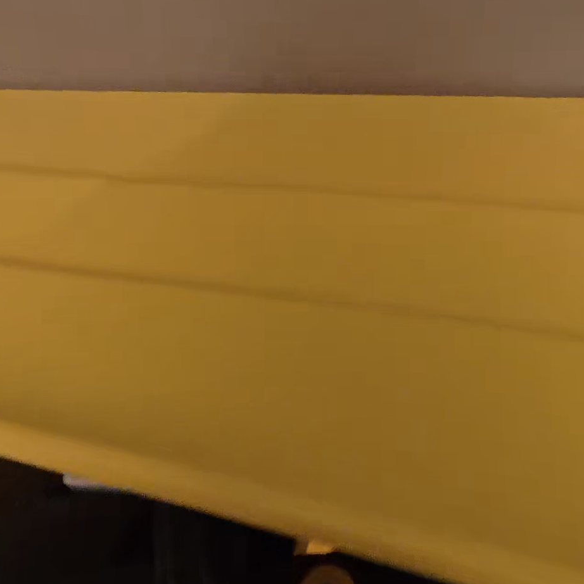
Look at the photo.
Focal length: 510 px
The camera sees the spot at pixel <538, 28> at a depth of 97 millimetres.
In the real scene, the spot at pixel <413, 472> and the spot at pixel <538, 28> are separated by 95 millimetres, point to point.
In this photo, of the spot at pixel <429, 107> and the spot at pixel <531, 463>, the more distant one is the spot at pixel <429, 107>.
